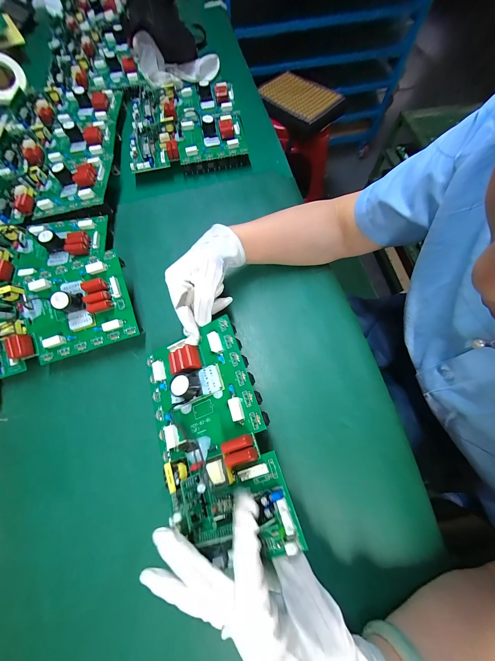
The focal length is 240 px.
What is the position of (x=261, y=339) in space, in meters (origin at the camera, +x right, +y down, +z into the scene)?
(0.020, 0.013, 0.341)

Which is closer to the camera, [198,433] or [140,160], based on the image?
[198,433]

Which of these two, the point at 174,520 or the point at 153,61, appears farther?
the point at 153,61

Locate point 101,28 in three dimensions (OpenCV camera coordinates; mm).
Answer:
(-381, -789, 616)

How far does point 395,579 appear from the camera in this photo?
0.783 feet

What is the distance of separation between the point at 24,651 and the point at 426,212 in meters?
0.606

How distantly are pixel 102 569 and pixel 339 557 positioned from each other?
0.254 m

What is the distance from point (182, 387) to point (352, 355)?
0.230 meters

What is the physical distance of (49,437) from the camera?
307 millimetres

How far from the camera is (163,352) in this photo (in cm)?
30.5

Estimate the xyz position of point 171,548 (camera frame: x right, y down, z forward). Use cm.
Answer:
(-5.8, 16.6, 17.9)

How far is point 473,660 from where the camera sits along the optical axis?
183 millimetres

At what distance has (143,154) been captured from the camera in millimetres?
437

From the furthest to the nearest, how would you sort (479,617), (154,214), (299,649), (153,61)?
1. (153,61)
2. (154,214)
3. (479,617)
4. (299,649)

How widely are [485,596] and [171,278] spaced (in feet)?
1.444

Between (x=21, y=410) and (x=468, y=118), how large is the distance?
606 millimetres

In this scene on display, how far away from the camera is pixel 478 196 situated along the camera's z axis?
212 millimetres

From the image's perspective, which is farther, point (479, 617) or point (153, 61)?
point (153, 61)

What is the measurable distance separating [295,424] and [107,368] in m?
0.274

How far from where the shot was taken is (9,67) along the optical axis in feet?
1.830

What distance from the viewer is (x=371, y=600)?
0.767ft

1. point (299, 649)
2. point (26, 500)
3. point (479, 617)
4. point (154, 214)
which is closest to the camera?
point (299, 649)

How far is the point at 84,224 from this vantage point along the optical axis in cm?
38.1
